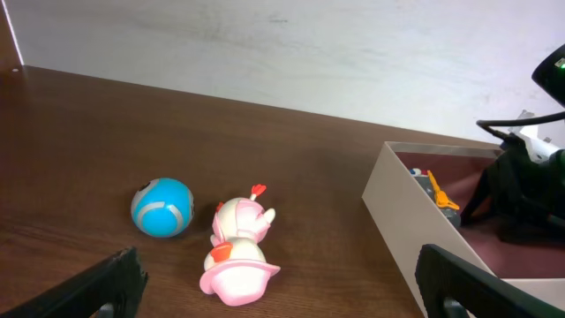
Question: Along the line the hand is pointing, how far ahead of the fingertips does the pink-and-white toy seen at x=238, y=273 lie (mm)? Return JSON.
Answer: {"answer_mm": 93}

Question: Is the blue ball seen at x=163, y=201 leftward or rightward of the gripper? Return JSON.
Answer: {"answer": "left"}

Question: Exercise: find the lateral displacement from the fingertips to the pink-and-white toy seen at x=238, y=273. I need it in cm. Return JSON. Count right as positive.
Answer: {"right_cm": -3.5}

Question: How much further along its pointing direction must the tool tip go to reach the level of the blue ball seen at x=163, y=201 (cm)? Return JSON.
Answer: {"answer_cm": 14.9}

